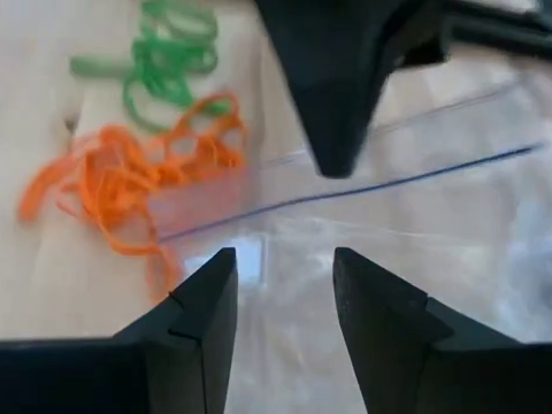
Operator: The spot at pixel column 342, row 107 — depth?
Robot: 135 millimetres.
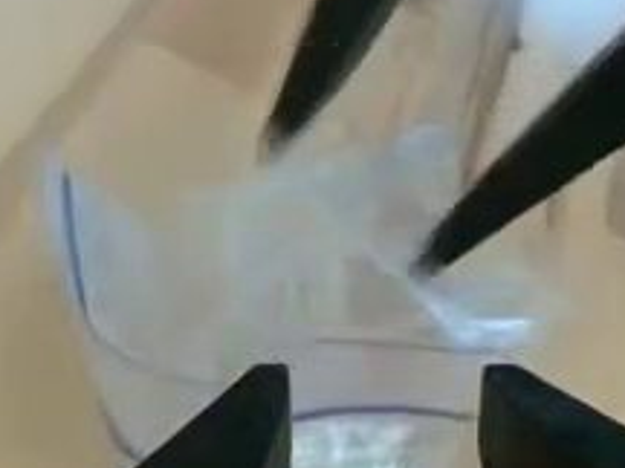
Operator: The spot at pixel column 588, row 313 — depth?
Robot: 317 millimetres.
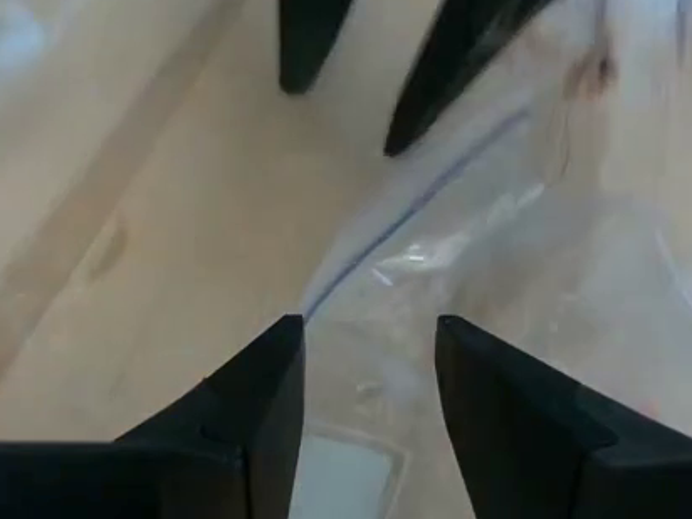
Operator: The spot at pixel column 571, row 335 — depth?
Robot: 162 millimetres.
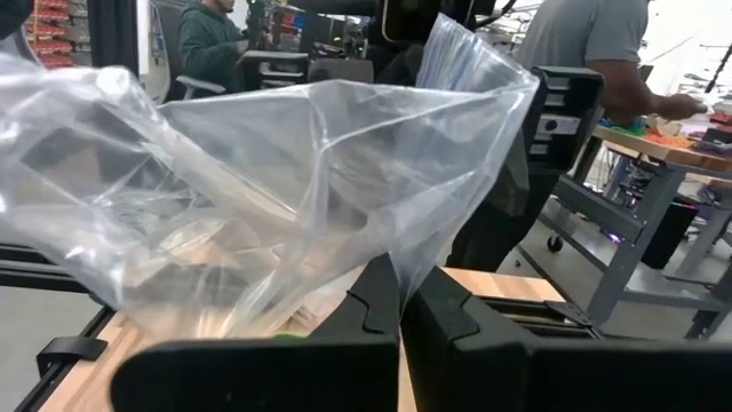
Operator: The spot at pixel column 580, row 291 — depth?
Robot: 2232 millimetres.
